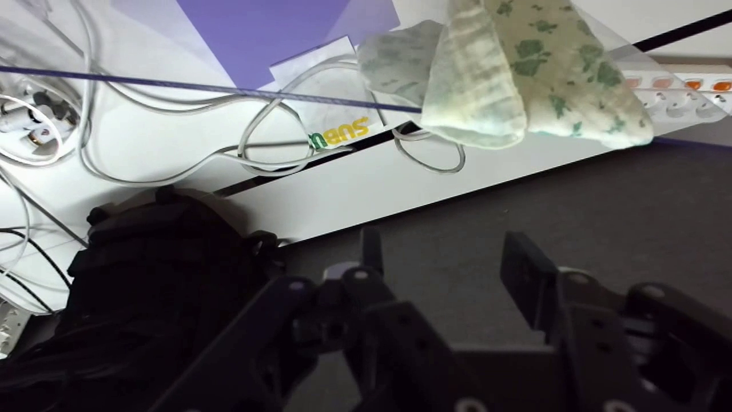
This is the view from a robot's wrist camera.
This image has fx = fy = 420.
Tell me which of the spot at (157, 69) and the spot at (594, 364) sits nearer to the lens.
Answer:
The spot at (594, 364)
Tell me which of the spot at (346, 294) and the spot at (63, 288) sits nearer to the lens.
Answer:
The spot at (346, 294)
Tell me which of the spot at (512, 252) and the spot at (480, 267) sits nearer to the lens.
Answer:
The spot at (512, 252)
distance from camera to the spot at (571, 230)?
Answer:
Roughly 0.642 m
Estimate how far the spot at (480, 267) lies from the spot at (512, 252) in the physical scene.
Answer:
Roughly 0.527 m
